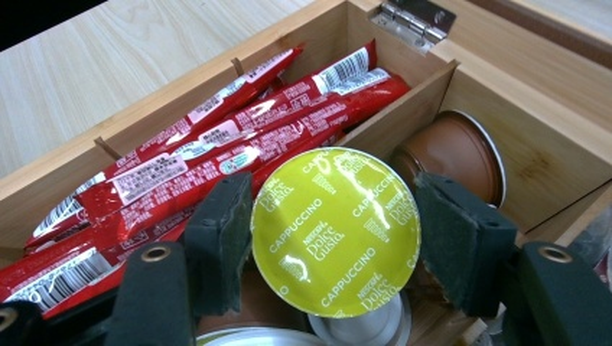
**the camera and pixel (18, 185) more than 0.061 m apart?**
yes

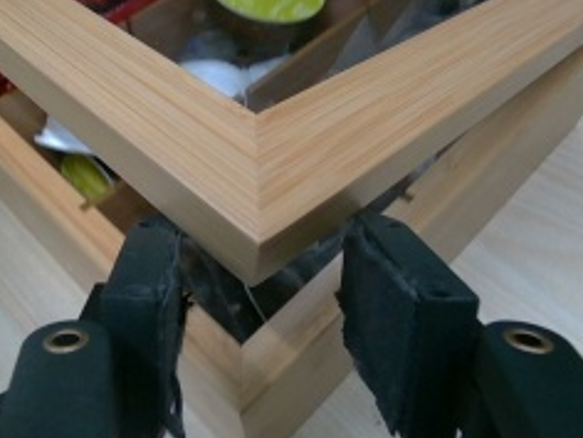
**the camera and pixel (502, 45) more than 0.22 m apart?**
no

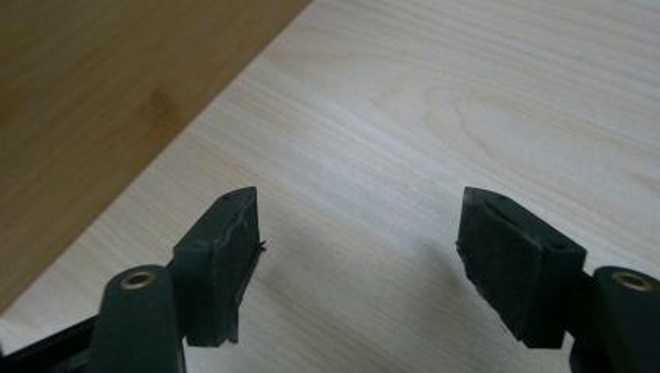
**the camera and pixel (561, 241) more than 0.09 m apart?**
no

